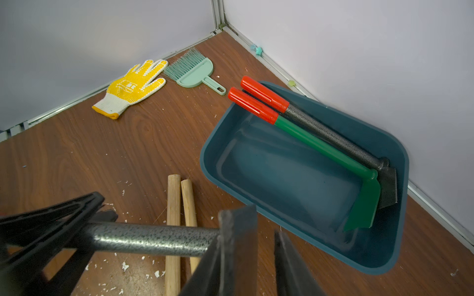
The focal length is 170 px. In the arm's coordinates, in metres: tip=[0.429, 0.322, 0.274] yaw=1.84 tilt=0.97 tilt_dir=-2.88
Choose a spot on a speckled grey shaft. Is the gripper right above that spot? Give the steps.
Speckled grey shaft: at (109, 236)
Spot straight below the gripper: (243, 247)
Gap right in the image ≈ -0.113 m
Gap up in the image ≈ 0.004 m
Image right, in the arm's axes = (cos(yaw), sin(yaw)) = (cos(1.84), sin(1.84)) = (-0.266, 0.964)
Image up, in the arm's axes = (-sin(yaw), cos(yaw)) = (-0.964, -0.266)
Move = gap right × image right + gap up × image up = -0.113 × (-0.266, 0.964) + 0.004 × (-0.964, -0.266) = (0.026, -0.110) m
New position = tip + move = (0.429, 0.322) + (0.026, -0.110) = (0.455, 0.212) m
Length of the move = √(0.026² + (-0.110)²) = 0.113 m
Lined up (within 0.02 m)? 0.113 ≥ 0.02, so no
